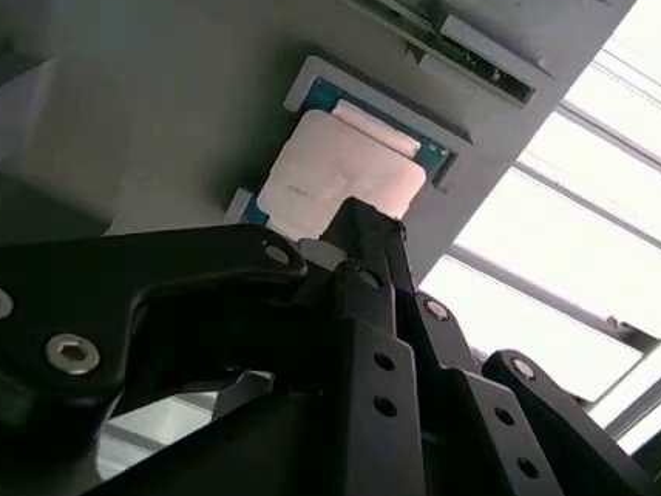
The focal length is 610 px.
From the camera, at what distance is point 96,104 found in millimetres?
194

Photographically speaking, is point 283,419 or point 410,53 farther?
point 410,53

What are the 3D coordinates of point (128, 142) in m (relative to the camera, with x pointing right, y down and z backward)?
(-0.066, -0.034, -0.201)

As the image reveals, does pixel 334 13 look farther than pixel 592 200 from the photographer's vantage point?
No

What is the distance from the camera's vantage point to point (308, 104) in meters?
0.181

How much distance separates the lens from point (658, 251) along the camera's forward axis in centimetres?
22.4

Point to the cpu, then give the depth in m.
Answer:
(337, 169), 0.188 m

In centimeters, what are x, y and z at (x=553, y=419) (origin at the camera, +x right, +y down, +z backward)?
(3.9, 3.0, -10.5)

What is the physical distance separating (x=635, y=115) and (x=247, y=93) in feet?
0.409

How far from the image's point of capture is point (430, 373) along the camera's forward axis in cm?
10.6

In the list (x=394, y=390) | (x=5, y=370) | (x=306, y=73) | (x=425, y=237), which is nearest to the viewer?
(x=5, y=370)

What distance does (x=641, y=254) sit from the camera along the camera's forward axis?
0.224 meters

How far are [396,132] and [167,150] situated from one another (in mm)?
75

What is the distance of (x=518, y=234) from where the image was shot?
221 mm

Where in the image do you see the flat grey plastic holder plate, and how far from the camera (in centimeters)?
[169, 56], 18.6 centimeters

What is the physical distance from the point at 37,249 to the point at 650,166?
0.644 ft

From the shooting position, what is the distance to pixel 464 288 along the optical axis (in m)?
0.233

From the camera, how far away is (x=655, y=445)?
1.370m

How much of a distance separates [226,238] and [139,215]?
0.114 meters
